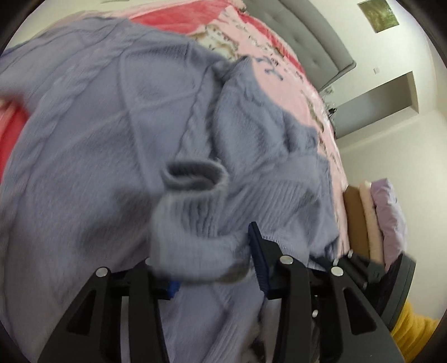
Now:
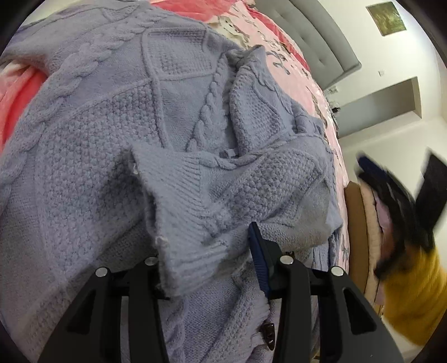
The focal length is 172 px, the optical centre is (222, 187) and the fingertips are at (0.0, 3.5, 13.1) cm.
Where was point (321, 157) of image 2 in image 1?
[313, 178]
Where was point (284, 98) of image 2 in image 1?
[275, 110]
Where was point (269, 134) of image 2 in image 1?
[256, 156]
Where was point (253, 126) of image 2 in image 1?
[238, 150]
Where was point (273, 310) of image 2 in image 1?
[264, 326]
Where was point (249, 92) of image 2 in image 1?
[234, 110]
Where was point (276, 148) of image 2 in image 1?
[262, 176]
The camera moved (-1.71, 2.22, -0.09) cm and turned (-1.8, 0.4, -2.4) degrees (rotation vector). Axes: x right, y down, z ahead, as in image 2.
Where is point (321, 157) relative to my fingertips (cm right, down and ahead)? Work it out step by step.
Match in image 1: (313, 178)
Lens distortion: too large to triangulate
Estimated depth: about 18.6 cm
Right of the camera: about 12.3 cm
Down from the camera: about -3.8 cm
Offset = (right, down, depth) - fingertips = (12.3, -3.8, 18.6) - (0.0, 3.5, 13.1) = (12.3, -7.3, 5.5) cm
Between the fingers? no
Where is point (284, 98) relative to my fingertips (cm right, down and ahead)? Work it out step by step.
Match in image 1: (275, 110)
Lens distortion: too large to triangulate
Estimated depth: about 26.6 cm
Right of the camera: about 11.3 cm
Down from the camera: about -16.2 cm
Offset = (right, down, depth) - fingertips = (11.3, -16.2, 26.6) - (0.0, 3.5, 13.1) = (11.3, -19.7, 13.5) cm
Between the fingers? no
